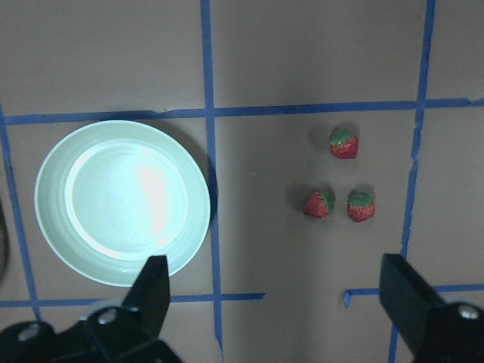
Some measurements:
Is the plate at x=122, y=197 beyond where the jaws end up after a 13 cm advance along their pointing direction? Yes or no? Yes.
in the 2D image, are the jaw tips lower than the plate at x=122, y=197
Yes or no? Yes.
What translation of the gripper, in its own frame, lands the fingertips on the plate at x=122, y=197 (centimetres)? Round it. 16 left, then 3 down, then 25 forward
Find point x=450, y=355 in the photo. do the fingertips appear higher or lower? Higher.
